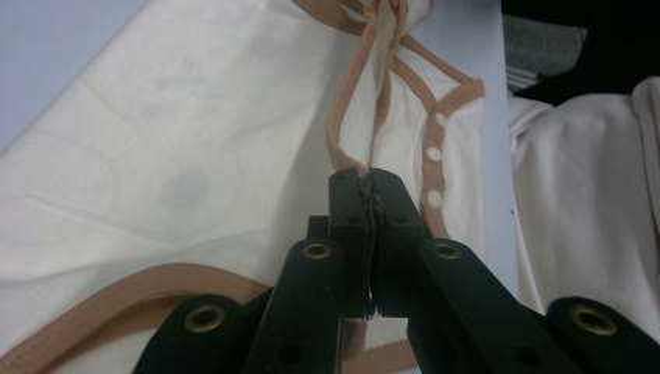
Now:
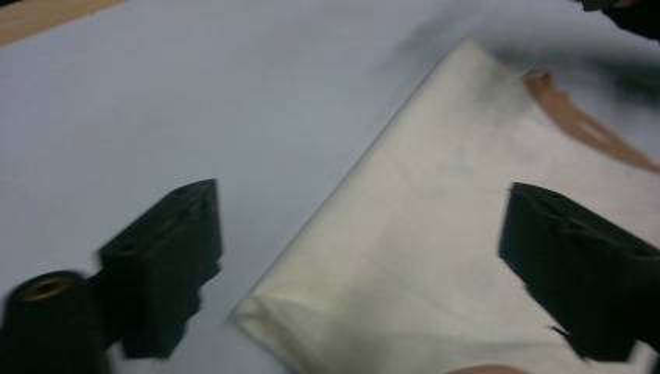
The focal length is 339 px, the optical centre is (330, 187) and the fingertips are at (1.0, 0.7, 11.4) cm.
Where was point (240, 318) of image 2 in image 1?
out of view
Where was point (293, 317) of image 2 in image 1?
out of view
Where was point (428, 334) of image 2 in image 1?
[118, 261]
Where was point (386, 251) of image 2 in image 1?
[72, 189]
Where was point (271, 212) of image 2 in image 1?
out of view
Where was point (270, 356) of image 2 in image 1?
out of view
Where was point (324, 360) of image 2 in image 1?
out of view
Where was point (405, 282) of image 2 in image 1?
[94, 216]
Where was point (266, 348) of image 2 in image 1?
out of view
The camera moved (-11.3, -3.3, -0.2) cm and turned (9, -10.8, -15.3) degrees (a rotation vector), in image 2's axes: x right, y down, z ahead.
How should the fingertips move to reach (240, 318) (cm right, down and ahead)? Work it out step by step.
Match in image 1: out of view, so can't triangulate
Depth ≈ 14.4 cm
Right of the camera = (x - centre x) * depth / focal length = (240 - 330) * 14.4 / 339 = -3.8 cm
Down from the camera = (y - centre y) * depth / focal length = (318 - 187) * 14.4 / 339 = 5.6 cm
From the fingertips = (right, down, depth) - fingertips = (-3.8, 5.6, 14.4) - (1.0, 0.7, 11.4) = (-4.8, 4.9, 3.0) cm
Would closing now pinch that exact spot? no
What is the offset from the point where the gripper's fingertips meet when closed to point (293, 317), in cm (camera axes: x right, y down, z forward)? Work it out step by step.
Match in image 1: out of view, so can't triangulate
Depth ≈ 14.7 cm
Right of the camera = (x - centre x) * depth / focal length = (293 - 330) * 14.7 / 339 = -1.6 cm
Down from the camera = (y - centre y) * depth / focal length = (317 - 187) * 14.7 / 339 = 5.6 cm
From the fingertips = (right, down, depth) - fingertips = (-1.6, 5.6, 14.7) - (1.0, 0.7, 11.4) = (-2.6, 4.9, 3.3) cm
Would closing now pinch that exact spot? no
